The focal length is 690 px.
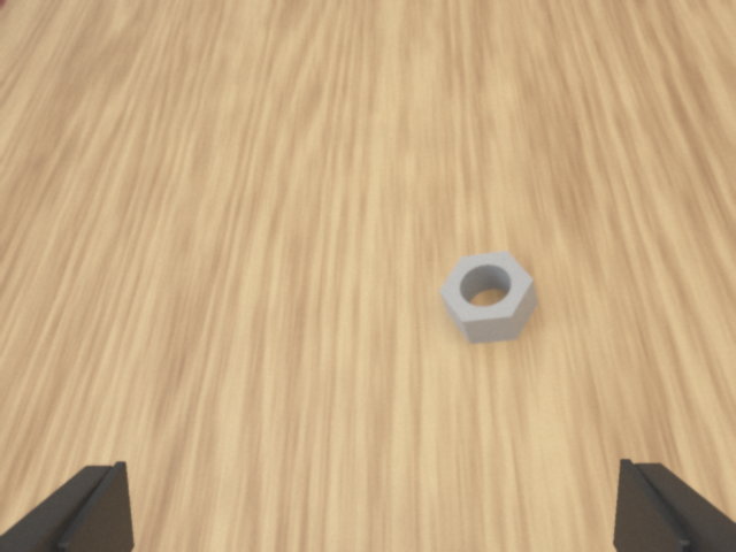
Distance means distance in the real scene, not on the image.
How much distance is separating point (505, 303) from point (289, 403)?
0.12m

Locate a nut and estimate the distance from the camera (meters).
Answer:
(480, 281), 0.343 meters

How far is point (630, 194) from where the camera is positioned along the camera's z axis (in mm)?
358

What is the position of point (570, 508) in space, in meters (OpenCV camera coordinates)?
(0.081, 0.093, 0.274)

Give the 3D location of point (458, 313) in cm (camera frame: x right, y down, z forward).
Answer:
(4.2, 1.7, 32.1)

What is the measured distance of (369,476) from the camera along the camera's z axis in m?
0.31

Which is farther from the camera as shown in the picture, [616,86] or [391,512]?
[616,86]

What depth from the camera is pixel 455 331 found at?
1.115 feet

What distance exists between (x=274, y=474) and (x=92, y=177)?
30.5cm

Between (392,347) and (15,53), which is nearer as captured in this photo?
(392,347)

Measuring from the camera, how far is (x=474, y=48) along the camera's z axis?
47.3 centimetres

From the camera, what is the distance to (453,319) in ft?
1.11

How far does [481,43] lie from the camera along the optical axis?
475mm

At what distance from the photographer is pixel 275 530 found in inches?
12.03

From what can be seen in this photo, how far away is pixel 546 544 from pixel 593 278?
0.13 metres

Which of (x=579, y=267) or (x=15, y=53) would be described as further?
(x=15, y=53)

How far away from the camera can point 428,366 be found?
0.33 metres

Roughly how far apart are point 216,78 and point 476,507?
1.321 ft
